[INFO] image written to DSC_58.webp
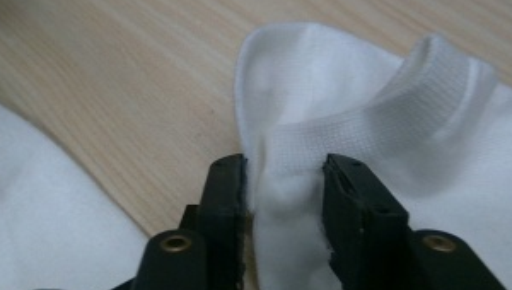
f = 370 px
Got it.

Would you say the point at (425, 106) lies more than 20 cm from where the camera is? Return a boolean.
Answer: False
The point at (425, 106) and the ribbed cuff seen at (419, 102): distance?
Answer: 0.2 cm
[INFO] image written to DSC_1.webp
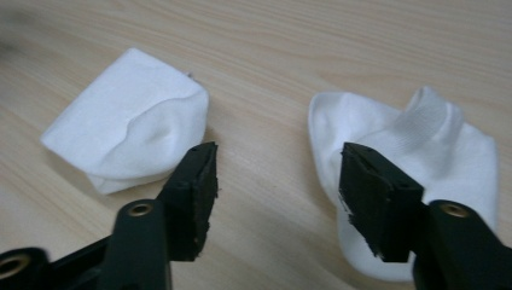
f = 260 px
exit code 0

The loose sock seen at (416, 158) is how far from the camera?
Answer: 12.6 cm
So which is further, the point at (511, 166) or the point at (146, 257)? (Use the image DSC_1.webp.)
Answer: The point at (511, 166)
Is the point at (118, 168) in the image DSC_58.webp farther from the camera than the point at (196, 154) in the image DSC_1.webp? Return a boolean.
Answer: True
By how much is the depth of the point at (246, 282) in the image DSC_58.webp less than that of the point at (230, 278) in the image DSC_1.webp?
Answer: 2.7 cm
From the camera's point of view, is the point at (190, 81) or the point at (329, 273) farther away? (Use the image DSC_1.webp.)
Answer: The point at (190, 81)
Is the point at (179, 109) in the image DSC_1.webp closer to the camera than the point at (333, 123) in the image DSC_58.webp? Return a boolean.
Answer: False
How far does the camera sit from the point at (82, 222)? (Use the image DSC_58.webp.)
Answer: 11.1 cm
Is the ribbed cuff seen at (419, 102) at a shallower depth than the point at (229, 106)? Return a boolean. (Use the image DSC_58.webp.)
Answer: True
